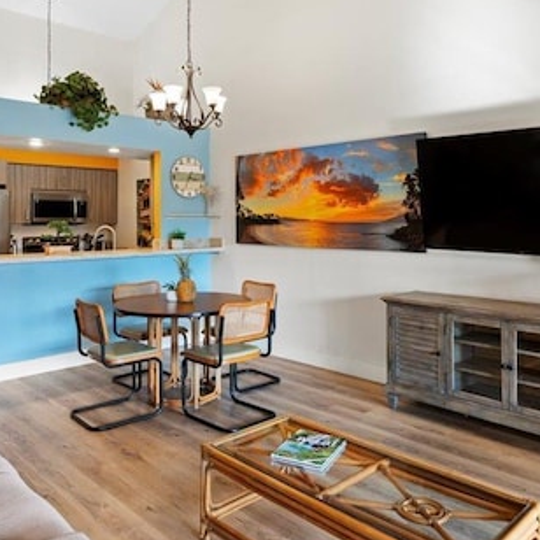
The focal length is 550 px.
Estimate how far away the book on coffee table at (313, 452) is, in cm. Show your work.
Opposite edges: (270, 458), (346, 441)
Actual span ~ 32.7 cm
Span in the image = sqrt((346 - 270)**2 + (458 - 441)**2) = 78 px
Depth = focal length * actual span / span in the image = 550 * 32.7 / 78 = 230.6 cm
